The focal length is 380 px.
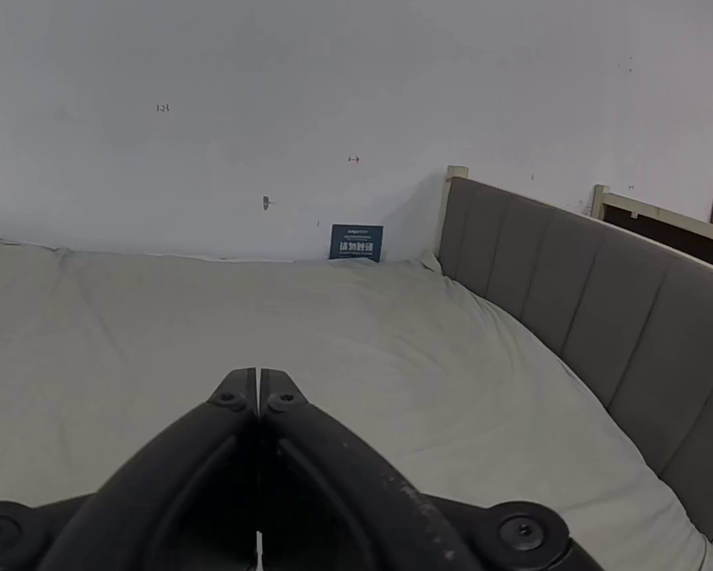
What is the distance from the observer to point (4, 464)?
0.309m

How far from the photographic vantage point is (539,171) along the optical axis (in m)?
1.391

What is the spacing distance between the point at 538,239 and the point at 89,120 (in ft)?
4.227

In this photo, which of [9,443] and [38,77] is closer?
[9,443]

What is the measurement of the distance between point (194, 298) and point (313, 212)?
0.514 meters

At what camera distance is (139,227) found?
1062mm

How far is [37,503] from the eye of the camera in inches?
11.53

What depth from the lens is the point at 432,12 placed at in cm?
104.4

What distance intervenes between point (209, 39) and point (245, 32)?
4.41 inches

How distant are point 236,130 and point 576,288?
98.9cm

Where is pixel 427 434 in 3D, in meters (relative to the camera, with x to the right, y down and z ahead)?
(0.113, 0.226, 0.557)

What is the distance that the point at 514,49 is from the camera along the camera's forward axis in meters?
1.171

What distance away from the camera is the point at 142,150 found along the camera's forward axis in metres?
0.972

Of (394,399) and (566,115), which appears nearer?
(394,399)

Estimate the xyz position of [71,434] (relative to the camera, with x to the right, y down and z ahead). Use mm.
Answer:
(-368, 229, 402)

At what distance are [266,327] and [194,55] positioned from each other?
82.4 centimetres

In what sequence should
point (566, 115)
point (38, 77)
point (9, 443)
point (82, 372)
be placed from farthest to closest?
point (566, 115)
point (38, 77)
point (82, 372)
point (9, 443)

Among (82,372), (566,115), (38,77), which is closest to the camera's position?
(82,372)

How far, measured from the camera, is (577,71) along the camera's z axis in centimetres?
127.8

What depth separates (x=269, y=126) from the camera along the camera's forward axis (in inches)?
41.59

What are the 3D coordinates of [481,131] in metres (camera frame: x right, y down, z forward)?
(0.469, -0.521, 1.257)

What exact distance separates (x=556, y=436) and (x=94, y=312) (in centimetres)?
89.7
